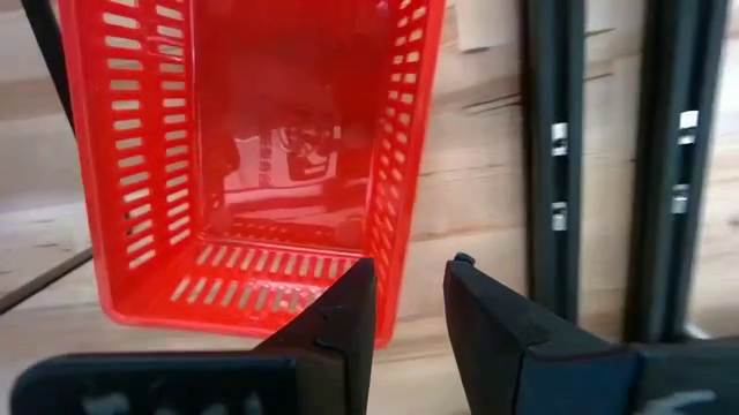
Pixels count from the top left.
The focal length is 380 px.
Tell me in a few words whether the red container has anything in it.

It's empty.

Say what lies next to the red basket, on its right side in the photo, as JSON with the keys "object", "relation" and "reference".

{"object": "long black bars", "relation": "next to, on the right", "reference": "red basket"}

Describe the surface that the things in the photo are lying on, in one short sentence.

They are lying on a pale wooden surface with visible grain.

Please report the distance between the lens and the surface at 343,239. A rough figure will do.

20 cm

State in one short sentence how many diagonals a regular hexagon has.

A regular hexagon has nine diagonals.

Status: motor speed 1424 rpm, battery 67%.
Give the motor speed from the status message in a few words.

1424 rpm

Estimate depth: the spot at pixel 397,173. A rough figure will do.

14 cm

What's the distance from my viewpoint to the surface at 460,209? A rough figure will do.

20 cm

